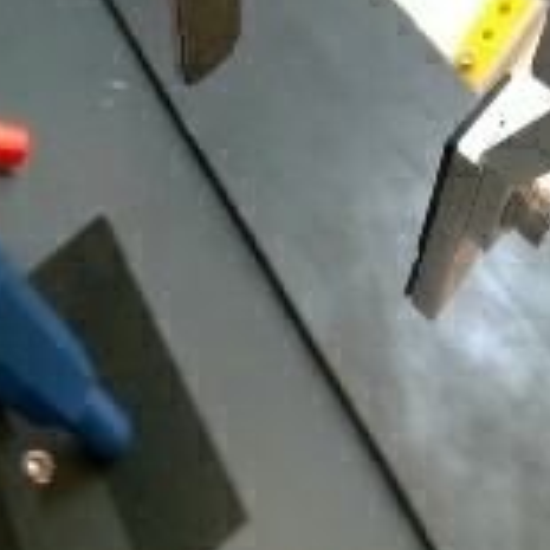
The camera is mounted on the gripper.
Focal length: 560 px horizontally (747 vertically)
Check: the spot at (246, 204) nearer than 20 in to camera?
yes
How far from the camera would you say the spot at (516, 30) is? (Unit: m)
About 0.466 m.
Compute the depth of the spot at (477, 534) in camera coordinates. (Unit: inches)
Depth: 12.4 in.
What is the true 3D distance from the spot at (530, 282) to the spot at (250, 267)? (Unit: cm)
They're about 18.7 cm apart.
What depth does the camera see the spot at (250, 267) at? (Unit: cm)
Roughly 38.0 cm.
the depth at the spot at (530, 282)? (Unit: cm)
The camera is 36.7 cm from the spot at (530, 282).
